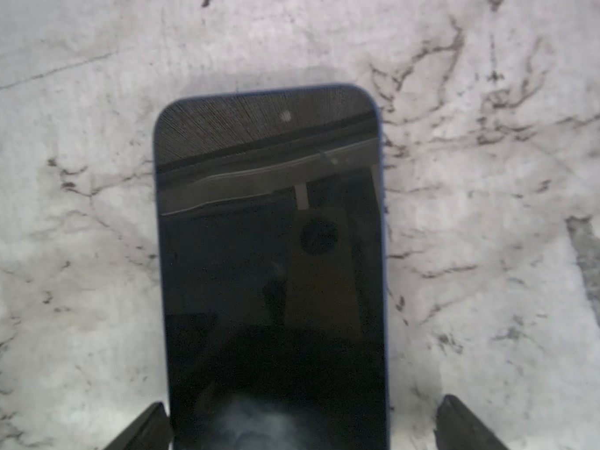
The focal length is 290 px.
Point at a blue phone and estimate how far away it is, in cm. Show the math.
Location: (272, 273)
Endpoints: (163, 314), (385, 304)
Apparent size = √((385 − 163)² + (314 − 304)²) = 222 px
Actual size ≈ 7.0 cm
Distance = focal length × actual size / apparent size = 290 × 7.0 / 222 = 9.1 cm
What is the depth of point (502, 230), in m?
0.094
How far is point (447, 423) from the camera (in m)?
0.089
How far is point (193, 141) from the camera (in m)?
0.092
